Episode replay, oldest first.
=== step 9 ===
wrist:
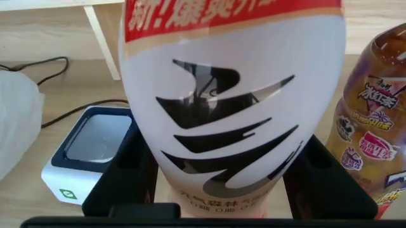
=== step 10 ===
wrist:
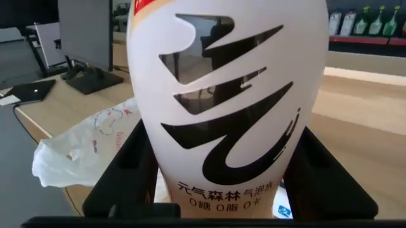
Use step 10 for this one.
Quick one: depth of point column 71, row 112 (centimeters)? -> 67.3 cm.
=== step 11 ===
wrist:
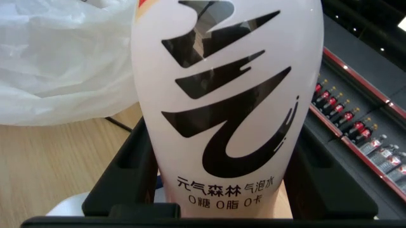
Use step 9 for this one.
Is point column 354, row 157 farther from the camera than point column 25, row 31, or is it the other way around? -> Point column 25, row 31.
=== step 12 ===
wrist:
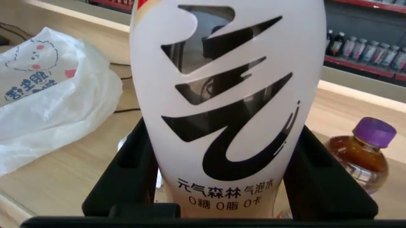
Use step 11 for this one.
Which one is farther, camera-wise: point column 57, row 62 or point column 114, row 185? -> Point column 57, row 62.
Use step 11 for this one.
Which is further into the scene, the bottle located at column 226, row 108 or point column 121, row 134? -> Point column 121, row 134.
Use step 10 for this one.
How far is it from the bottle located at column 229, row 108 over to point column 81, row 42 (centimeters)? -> 96.8 cm.
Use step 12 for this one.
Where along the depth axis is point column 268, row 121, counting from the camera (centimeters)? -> 6.7 cm.
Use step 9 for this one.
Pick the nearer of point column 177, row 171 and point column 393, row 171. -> Point column 177, row 171.
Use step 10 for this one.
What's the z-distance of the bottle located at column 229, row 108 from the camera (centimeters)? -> 6.1 cm.
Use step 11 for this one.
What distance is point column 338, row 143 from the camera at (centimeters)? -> 161.6 cm.
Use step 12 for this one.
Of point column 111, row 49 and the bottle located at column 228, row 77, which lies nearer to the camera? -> The bottle located at column 228, row 77.
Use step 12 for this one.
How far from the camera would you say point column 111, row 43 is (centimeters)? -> 70.2 cm.
